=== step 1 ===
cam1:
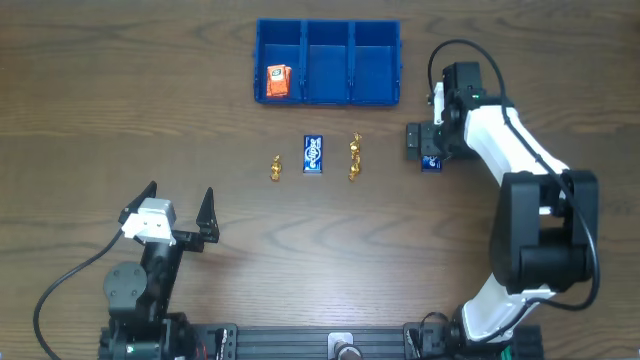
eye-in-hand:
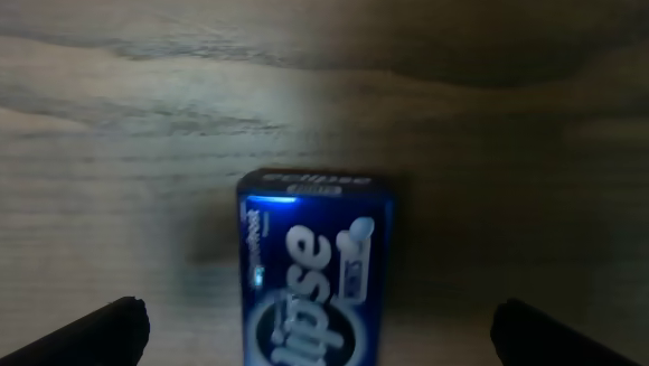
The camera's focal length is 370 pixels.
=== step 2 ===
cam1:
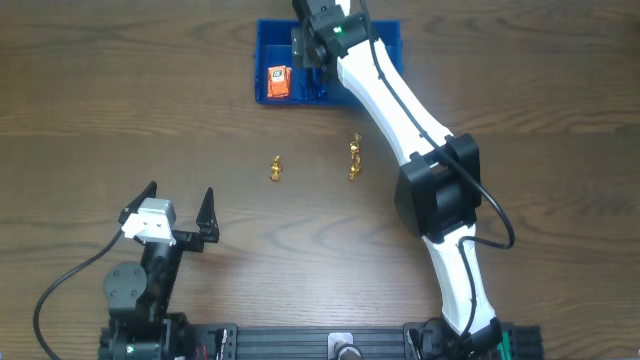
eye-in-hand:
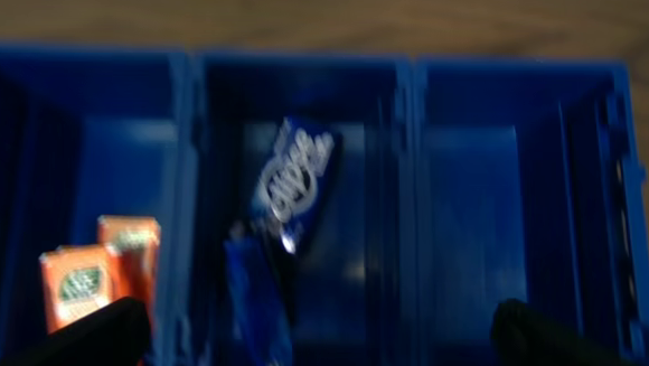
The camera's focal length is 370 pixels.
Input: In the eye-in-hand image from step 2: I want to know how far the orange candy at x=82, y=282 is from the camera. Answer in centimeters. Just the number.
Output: 17.7
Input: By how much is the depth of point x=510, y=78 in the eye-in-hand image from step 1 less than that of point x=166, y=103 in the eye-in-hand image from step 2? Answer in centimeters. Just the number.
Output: 10.6
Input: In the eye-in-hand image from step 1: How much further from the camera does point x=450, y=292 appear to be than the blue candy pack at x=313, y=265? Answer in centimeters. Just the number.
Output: 2.4
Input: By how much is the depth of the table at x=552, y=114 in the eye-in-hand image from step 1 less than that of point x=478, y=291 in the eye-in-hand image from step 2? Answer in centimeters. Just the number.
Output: 12.2
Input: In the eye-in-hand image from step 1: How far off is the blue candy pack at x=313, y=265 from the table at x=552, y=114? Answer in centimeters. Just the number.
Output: 7.9
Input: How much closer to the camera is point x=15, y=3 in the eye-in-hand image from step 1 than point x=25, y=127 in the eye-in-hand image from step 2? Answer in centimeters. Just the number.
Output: 8.0
